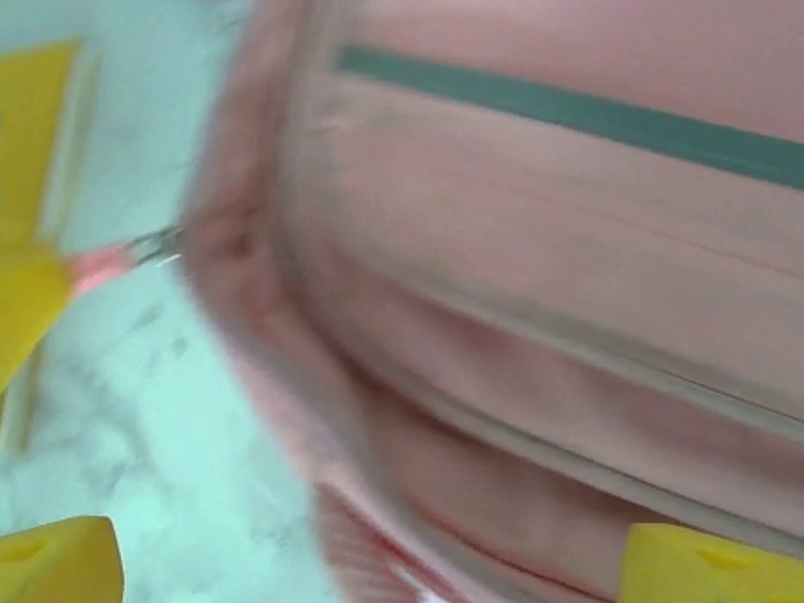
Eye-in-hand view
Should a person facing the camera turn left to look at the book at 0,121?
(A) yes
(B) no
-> B
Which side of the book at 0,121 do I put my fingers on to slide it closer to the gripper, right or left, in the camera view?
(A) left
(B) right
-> A
